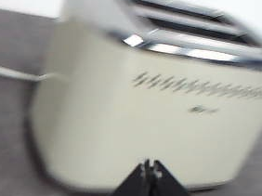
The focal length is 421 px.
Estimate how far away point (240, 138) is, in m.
0.459
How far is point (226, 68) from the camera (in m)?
0.386
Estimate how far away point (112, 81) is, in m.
0.353
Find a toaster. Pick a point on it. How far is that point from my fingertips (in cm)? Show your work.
Where the fingertips would meet: pixel (149, 174), depth ≈ 13.3 cm
Toaster: pixel (162, 103), depth ≈ 37.8 cm
Forward = object depth − fingertip depth = 37.8 − 13.3 = 24.5 cm
Right of the fingertips ≈ 1.1 cm
Down from the fingertips ≈ -1.4 cm
Straight-line distance = √(forward² + right² + down²) = √(24.5² + 1.1² + (-1.4)²) = 24.6 cm
